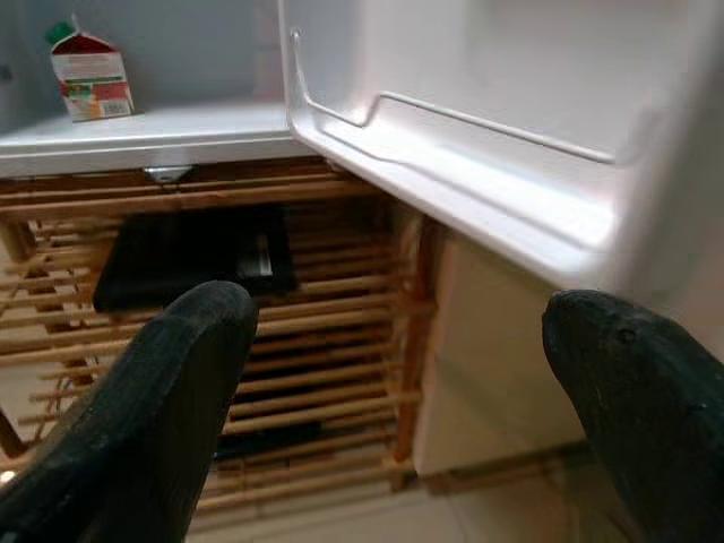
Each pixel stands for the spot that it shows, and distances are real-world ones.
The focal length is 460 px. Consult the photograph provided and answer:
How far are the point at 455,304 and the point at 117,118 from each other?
0.469m

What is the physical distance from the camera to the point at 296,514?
0.832m

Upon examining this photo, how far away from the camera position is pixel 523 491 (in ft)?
2.810

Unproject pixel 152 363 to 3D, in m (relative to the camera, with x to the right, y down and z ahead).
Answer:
(-0.030, 0.014, 0.065)

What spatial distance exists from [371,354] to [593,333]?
0.748 metres

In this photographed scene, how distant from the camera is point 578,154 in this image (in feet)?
0.737

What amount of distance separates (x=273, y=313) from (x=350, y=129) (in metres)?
0.312

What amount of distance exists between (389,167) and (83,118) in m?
0.418

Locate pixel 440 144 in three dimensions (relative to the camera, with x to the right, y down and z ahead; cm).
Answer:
(5.2, -7.8, 29.8)

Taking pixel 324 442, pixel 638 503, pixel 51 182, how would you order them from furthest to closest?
pixel 324 442 → pixel 51 182 → pixel 638 503

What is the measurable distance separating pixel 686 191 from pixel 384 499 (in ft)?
2.763

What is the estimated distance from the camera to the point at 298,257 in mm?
715

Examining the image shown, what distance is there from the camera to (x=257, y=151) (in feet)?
1.648

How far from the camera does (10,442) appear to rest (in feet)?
2.026

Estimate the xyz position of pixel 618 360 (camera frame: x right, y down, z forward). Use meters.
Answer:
(0.043, 0.016, 0.075)

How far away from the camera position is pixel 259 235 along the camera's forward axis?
2.228ft

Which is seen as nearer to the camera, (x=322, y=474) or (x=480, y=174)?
(x=480, y=174)

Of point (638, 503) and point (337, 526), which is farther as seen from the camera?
point (337, 526)

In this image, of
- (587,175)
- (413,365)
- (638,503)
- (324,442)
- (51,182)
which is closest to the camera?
(638,503)

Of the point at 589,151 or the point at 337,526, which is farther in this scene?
the point at 337,526

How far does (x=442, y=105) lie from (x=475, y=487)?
788mm

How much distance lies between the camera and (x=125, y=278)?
1.976ft

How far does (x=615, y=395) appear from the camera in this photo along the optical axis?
7.6 cm
